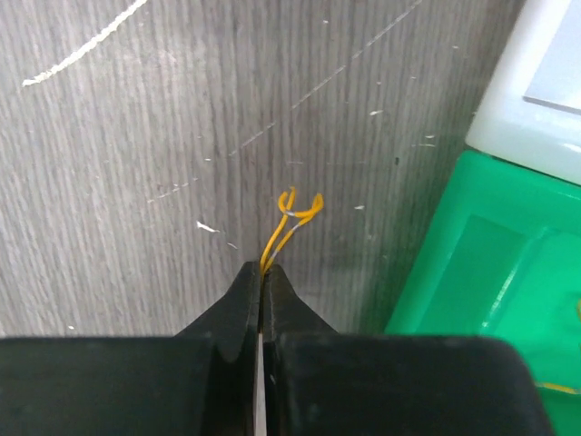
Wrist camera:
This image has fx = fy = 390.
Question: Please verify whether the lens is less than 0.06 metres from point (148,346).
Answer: yes

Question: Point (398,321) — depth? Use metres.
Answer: About 0.136 metres from the camera.

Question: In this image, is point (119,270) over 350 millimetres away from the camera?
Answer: no

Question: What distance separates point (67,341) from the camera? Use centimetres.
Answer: Maybe 3.3 centimetres.

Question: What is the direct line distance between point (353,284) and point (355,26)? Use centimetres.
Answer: Roughly 9.6 centimetres in a straight line.

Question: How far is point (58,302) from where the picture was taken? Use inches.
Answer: Roughly 5.9 inches from the viewpoint.

